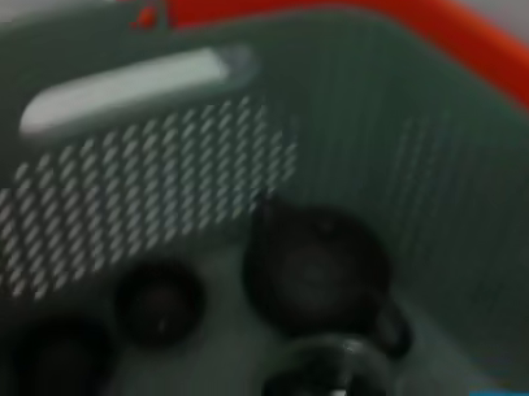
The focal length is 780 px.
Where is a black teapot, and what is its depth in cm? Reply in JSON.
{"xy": [316, 266], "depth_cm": 42.0}
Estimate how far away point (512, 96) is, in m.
0.348
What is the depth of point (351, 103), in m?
0.419
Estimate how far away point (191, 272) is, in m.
0.431
